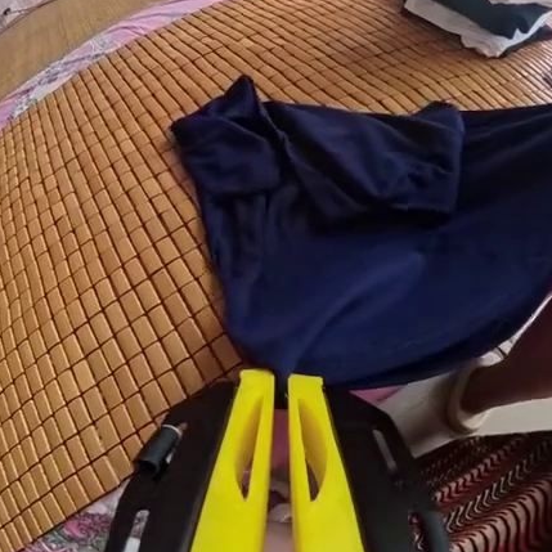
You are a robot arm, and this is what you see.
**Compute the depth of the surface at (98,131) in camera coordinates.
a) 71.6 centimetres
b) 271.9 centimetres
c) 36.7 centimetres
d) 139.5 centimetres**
a) 71.6 centimetres

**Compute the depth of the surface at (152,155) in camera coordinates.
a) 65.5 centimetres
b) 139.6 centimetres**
a) 65.5 centimetres

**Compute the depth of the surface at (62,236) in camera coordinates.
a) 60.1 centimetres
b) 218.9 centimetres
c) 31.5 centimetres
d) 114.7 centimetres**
a) 60.1 centimetres

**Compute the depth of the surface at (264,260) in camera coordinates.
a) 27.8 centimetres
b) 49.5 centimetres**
b) 49.5 centimetres

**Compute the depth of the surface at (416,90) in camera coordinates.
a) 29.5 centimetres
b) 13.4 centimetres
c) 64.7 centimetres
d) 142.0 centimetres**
c) 64.7 centimetres

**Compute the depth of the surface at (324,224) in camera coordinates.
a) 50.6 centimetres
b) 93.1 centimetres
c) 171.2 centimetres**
a) 50.6 centimetres

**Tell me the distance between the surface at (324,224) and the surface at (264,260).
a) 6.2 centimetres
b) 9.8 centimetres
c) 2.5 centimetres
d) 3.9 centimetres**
b) 9.8 centimetres

